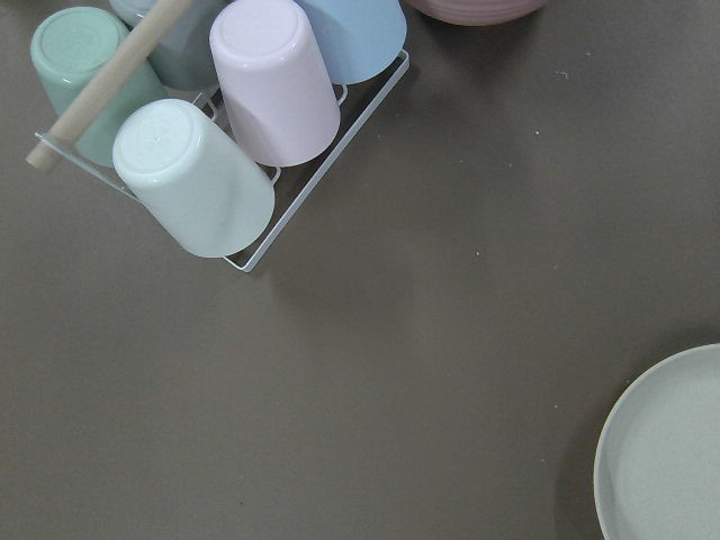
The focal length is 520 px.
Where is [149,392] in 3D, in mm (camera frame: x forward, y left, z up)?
(422, 171, -96)

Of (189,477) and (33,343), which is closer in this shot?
(189,477)

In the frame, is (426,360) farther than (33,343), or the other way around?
(33,343)

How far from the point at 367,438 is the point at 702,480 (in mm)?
238

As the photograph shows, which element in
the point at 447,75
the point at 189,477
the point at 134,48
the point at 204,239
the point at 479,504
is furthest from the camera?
the point at 447,75

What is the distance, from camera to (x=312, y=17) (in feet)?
1.02

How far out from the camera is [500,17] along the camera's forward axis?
38.8cm

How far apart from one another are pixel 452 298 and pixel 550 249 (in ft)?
0.28

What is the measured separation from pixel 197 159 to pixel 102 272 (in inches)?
8.62

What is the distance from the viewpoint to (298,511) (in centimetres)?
39.4

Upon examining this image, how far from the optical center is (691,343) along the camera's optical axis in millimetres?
384

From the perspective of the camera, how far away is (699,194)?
15.74 inches

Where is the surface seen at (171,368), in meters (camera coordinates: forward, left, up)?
(0.424, 0.153, -0.077)

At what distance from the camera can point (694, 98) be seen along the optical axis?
0.41 m

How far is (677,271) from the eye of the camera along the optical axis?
39.2 cm

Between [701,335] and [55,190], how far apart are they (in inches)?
21.27

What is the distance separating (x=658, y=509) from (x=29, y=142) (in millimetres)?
594

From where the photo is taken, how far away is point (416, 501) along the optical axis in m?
0.39

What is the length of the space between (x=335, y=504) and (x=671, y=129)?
38.9cm

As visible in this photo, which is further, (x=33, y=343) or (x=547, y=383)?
(x=33, y=343)

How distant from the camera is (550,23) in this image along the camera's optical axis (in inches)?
17.21

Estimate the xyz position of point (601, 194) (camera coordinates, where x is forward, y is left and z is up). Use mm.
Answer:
(408, -188, 62)

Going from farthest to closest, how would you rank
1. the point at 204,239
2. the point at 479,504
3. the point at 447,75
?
the point at 447,75, the point at 479,504, the point at 204,239
